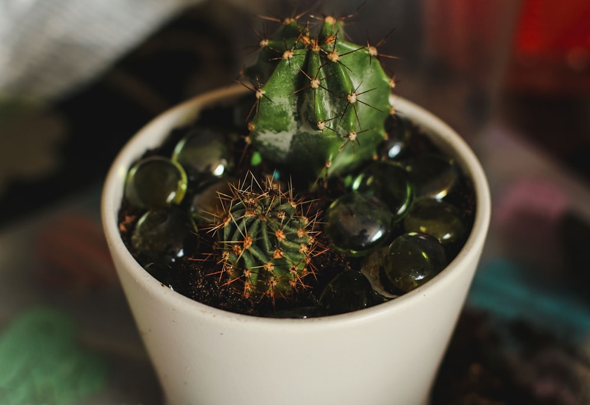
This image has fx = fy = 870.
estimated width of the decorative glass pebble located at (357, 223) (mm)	18
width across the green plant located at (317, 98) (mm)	44
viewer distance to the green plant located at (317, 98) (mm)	225
